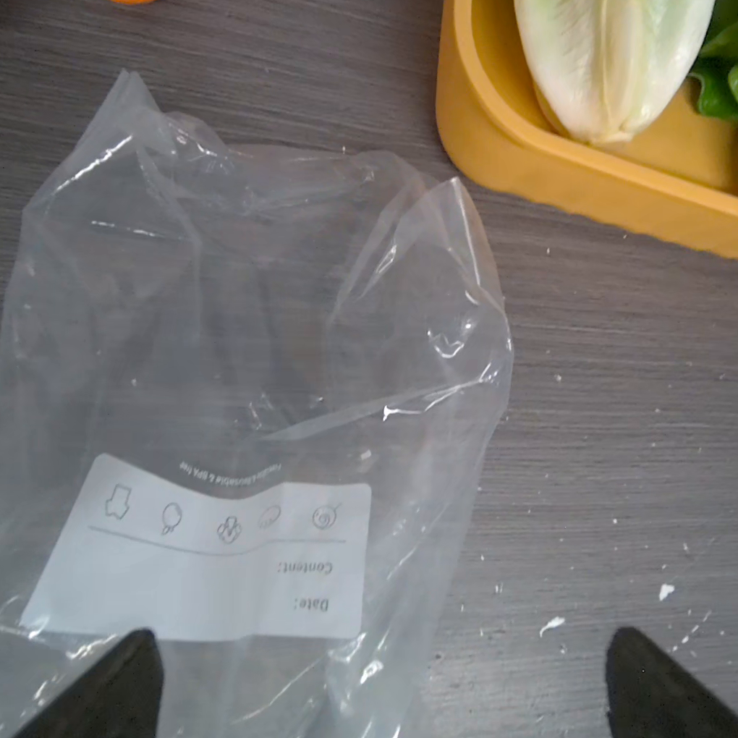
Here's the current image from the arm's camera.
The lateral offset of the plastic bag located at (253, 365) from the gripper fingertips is 2.3 in to the left.
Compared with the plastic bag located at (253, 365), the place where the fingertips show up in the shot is lower.
